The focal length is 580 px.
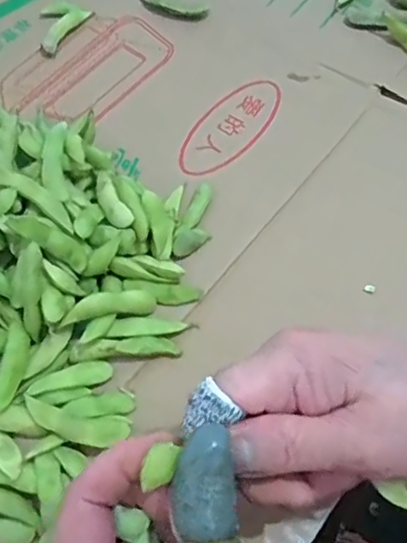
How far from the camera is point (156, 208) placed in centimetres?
33.4

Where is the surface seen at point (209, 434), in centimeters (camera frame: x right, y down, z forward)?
(0.2, 6.0, 21.3)

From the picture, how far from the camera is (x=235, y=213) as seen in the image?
0.362 meters

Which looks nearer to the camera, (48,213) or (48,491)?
(48,491)

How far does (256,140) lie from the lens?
0.385 meters

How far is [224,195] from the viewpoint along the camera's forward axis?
1.201 feet

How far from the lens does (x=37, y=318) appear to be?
0.977 ft

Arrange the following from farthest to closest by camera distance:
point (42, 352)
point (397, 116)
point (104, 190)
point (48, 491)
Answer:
point (397, 116) > point (104, 190) > point (42, 352) > point (48, 491)

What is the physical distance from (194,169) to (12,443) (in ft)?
0.649

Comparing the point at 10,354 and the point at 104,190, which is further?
the point at 104,190

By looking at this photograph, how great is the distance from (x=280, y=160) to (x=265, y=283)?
0.092m

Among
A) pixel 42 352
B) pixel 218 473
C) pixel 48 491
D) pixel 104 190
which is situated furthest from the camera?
pixel 104 190

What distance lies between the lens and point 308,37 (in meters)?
0.422

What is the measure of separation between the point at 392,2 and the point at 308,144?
140mm

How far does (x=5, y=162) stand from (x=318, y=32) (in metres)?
0.255

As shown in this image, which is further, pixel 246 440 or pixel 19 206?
pixel 19 206

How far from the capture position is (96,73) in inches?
16.40

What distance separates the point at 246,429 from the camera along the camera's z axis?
0.738 feet

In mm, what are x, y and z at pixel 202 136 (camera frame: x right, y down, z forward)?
(-1, -91, 385)

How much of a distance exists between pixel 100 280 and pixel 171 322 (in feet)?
0.157

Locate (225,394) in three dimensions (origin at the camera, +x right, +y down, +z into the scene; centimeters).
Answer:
(0.9, 4.8, 22.7)

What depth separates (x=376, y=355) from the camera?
0.223 metres

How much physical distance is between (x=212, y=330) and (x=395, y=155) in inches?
6.64
